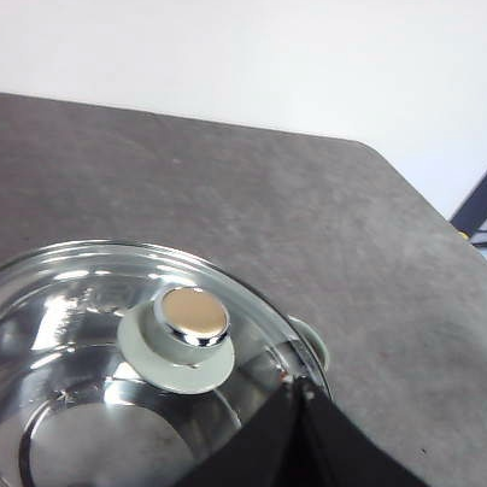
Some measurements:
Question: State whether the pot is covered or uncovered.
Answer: Covered

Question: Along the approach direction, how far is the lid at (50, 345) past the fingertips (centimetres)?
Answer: 22.7

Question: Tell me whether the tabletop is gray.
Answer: Yes, the tabletop is gray.

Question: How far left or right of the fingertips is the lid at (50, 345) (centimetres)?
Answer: 17.2 left

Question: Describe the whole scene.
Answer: A pot with a clear glass lid sits on a dark gray table, and the lid has a pale round knob with a tan, silver-rimmed top. Part of a dark gripper shows at the bottom of the view. A plain white surface fills the background behind the table.

